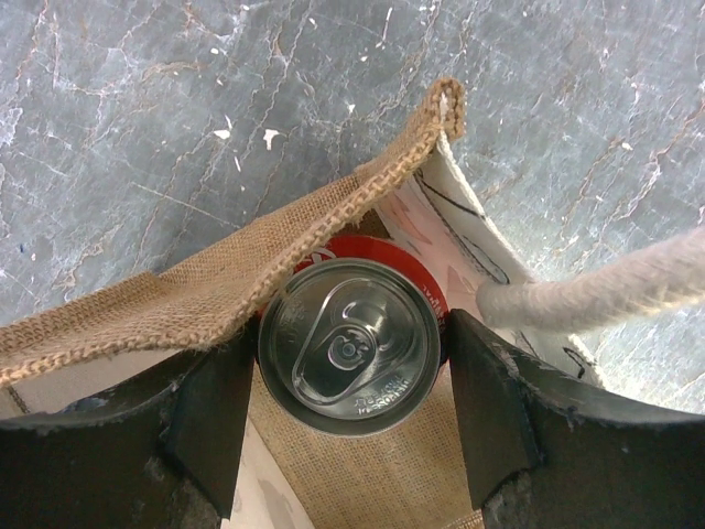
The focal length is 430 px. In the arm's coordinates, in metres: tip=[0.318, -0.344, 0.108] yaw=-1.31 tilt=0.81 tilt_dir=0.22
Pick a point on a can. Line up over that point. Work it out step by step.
Can: at (348, 355)
Where the gripper would land: (352, 319)
Error right in the image ~ -0.002 m
Error up in the image ~ -0.005 m
Image right, in the arm's axes = (cos(yaw), sin(yaw)) = (cos(-1.31), sin(-1.31)) = (0.258, -0.966)
Image up, in the arm's axes = (-sin(yaw), cos(yaw)) = (0.966, 0.258)
Move = error right * image right + error up * image up = -0.002 * (0.258, -0.966) + (-0.005) * (0.966, 0.258) = (-0.005, 0.001) m
Goal = tip + move = (0.318, -0.344) + (-0.005, 0.001) = (0.313, -0.343) m
Length of the move = sqrt((-0.005)**2 + 0.001**2) = 0.005 m
Lined up before moving (within 0.02 m)? 0.005 < 0.02, so yes
